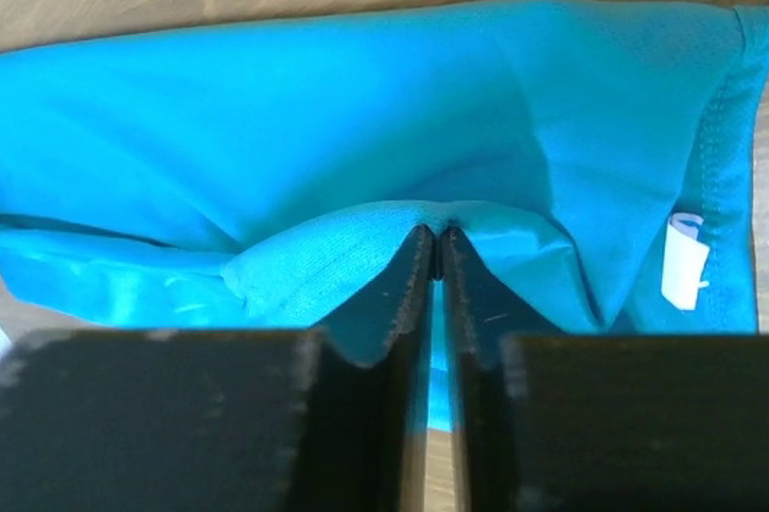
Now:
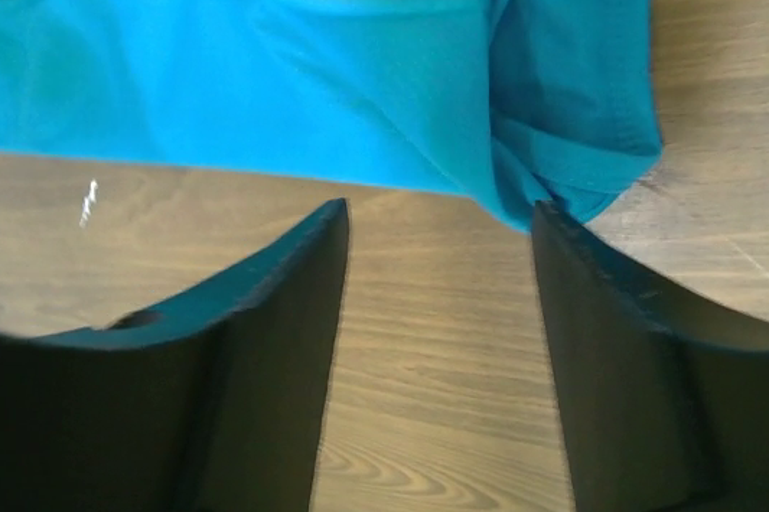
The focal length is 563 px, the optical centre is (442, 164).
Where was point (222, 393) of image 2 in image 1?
on the gripper
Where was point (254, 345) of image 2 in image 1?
on the gripper
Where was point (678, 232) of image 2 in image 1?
out of view
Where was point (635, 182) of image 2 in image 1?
hidden
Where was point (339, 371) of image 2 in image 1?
hidden
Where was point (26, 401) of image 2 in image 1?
on the gripper
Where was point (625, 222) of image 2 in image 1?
hidden
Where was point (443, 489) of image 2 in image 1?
out of view
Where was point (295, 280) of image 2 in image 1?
on the gripper
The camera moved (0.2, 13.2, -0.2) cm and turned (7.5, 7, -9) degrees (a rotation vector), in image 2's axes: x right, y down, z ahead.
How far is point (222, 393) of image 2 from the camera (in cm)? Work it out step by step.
In image 1: it moves with the camera, so can't triangulate
Estimated depth ≈ 7.2 cm
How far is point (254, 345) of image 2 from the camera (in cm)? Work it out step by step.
In image 1: it moves with the camera, so can't triangulate
Estimated depth ≈ 8.1 cm
